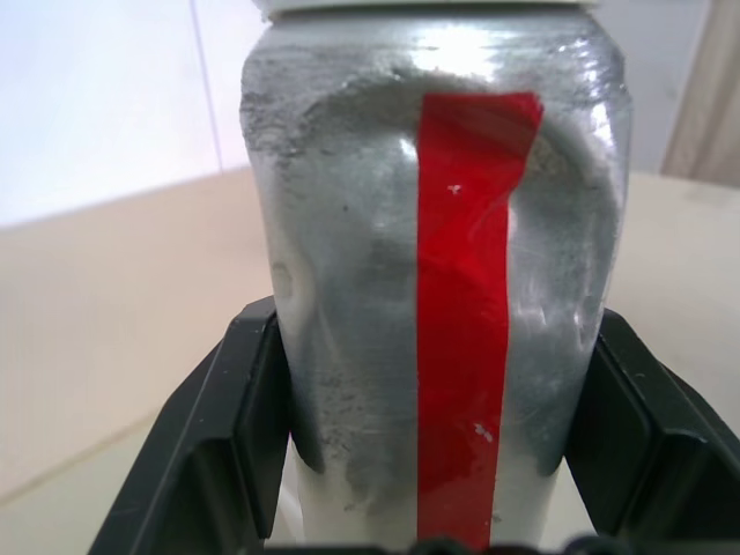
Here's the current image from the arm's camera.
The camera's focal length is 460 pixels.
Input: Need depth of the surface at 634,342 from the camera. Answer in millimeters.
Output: 71
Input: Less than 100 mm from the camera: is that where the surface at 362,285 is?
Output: Yes
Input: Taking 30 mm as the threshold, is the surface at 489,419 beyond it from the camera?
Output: Yes
